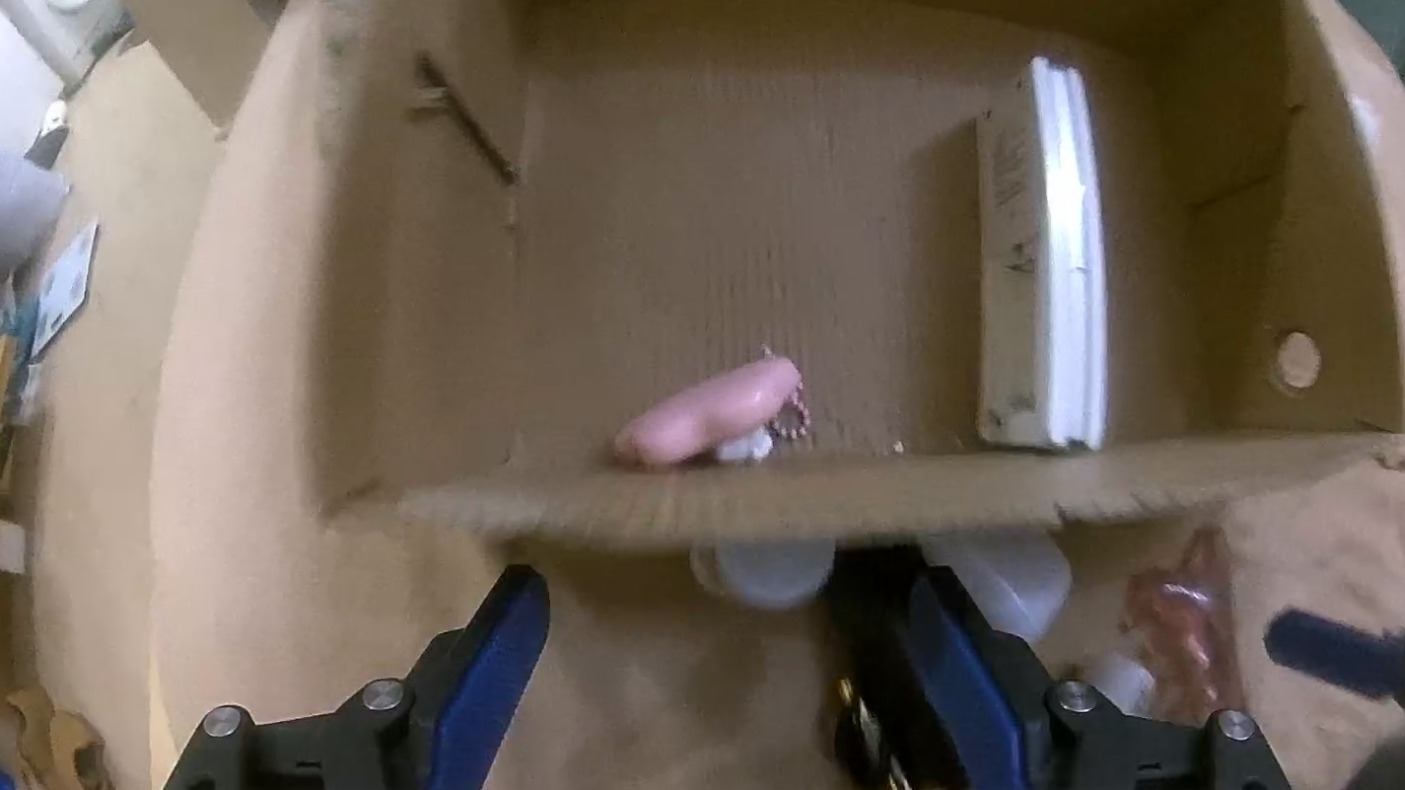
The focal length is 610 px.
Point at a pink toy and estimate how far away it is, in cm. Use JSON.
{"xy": [733, 403], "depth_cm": 15.5}
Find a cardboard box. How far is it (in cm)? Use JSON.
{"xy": [733, 12], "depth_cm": 19.1}
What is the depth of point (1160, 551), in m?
0.17
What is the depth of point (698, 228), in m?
0.19
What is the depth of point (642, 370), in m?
0.18
